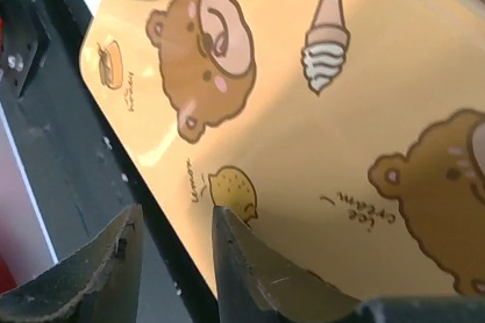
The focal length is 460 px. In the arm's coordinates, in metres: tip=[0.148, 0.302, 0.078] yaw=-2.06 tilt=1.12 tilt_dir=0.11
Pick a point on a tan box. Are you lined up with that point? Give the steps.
Tan box: at (319, 85)
Going straight down, the gripper lands at: (204, 210)
Error right in the image ~ 0.045 m
Error up in the image ~ 0.039 m
Image right, in the arm's axes = (cos(yaw), sin(yaw)) = (cos(-2.06), sin(-2.06)) = (-0.470, -0.883)
Image up, in the arm's axes = (-sin(yaw), cos(yaw)) = (0.883, -0.470)
Move = error right * image right + error up * image up = 0.045 * (-0.470, -0.883) + 0.039 * (0.883, -0.470) = (0.013, -0.058) m
Goal = tip + move = (0.148, 0.302) + (0.013, -0.058) = (0.161, 0.244) m
Distance to move = sqrt(0.013**2 + (-0.058)**2) = 0.059 m
Lined up (within 0.02 m)? 0.059 >= 0.02, so no
